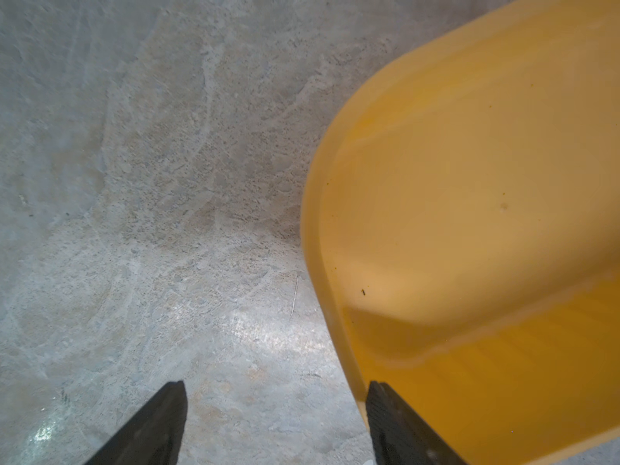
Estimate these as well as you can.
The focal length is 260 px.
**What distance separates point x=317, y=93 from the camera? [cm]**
13.8 centimeters

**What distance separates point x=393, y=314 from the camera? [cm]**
16.2 centimeters

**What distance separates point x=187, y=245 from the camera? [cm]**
13.8 centimeters

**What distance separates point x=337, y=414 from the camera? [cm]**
17.4 centimeters

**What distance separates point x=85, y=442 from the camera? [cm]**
14.5 centimeters

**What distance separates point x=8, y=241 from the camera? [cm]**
12.0 centimeters

